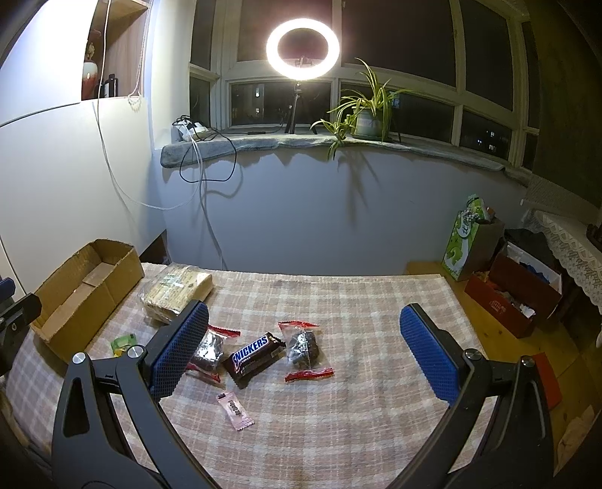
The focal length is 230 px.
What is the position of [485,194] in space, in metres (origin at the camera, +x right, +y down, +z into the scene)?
(0.726, -0.170, 0.699)

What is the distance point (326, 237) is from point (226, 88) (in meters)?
1.16

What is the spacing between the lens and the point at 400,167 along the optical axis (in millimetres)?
688

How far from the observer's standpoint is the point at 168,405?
7.01 inches

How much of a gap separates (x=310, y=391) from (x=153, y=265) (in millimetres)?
388

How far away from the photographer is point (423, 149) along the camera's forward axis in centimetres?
65.8

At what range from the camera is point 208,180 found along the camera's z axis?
728 mm

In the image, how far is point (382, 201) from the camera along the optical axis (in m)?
0.75

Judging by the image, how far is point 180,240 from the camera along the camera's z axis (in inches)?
33.30

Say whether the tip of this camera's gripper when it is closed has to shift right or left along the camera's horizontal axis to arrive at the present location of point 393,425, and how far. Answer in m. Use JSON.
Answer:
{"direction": "right", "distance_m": 0.095}

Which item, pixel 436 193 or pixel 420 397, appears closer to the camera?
pixel 420 397

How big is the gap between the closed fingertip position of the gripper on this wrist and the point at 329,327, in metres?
0.20

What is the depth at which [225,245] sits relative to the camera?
2.763 ft

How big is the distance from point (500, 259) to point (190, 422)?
0.92 meters

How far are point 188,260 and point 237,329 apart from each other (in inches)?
27.97

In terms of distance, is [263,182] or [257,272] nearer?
[263,182]

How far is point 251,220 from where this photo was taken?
79.2 cm

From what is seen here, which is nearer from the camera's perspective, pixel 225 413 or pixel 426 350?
pixel 426 350

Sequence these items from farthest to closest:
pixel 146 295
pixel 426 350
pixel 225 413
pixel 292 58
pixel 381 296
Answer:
pixel 292 58, pixel 381 296, pixel 146 295, pixel 225 413, pixel 426 350

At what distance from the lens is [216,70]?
3.595 ft

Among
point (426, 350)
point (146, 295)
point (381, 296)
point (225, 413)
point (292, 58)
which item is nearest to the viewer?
point (426, 350)

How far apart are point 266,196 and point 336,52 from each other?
23.65 inches

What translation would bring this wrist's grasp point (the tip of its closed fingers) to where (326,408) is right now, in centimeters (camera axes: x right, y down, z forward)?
(2.4, 14.7, 6.9)

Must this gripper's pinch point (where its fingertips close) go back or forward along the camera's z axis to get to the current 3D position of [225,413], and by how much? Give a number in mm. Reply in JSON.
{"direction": "forward", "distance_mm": 56}

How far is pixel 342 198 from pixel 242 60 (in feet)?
3.80

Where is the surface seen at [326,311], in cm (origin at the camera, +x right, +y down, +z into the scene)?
(3.5, 11.0, 33.2)

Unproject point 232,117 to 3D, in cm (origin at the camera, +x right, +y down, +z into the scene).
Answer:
(-45.6, -78.4, 132.0)
